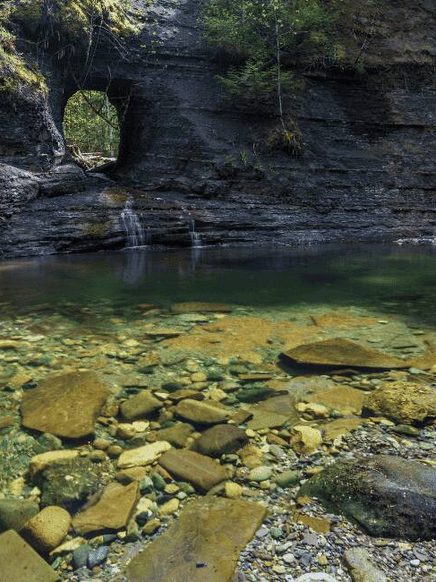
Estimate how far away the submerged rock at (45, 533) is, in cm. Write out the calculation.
Opposite edges: (30, 545), (66, 510)
True size ≈ 21.8 cm
Apparent size = √((66 - 30)² + (545 - 510)²) = 50 px
Focal length ≈ 410 px
Depth = focal length × true size / apparent size = 410 × 21.8 / 50 = 178.8 cm
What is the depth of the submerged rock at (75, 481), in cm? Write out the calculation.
Opposite edges: (34, 482), (106, 482)
True size ≈ 37.5 cm
Apparent size = 106 - 34 = 72 px
Depth = focal length × true size / apparent size = 410 × 37.5 / 72 = 213.5 cm
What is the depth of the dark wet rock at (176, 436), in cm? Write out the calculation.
Opposite edges: (155, 435), (192, 435)
True size ≈ 23.0 cm
Apparent size = 192 - 155 = 37 px
Depth = focal length × true size / apparent size = 410 × 23.0 / 37 = 254.9 cm
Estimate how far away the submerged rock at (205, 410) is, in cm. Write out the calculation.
Opposite edges: (175, 406), (227, 420)
True size ≈ 36.8 cm
Apparent size = √((227 - 175)² + (420 - 406)²) = 54 px
Depth = focal length × true size / apparent size = 410 × 36.8 / 54 = 279.4 cm
